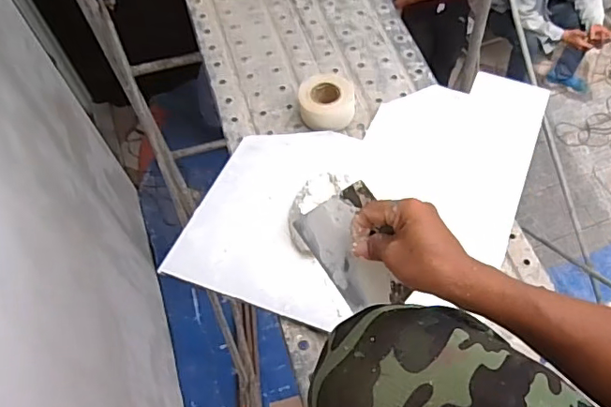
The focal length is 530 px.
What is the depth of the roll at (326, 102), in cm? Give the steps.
Edge pixels: (297, 102), (356, 102)
Actual size ≈ 11.0 cm
Apparent size = 356 - 297 = 59 px
Depth = focal length × actual size / apparent size = 530 × 11.0 / 59 = 98.8 cm
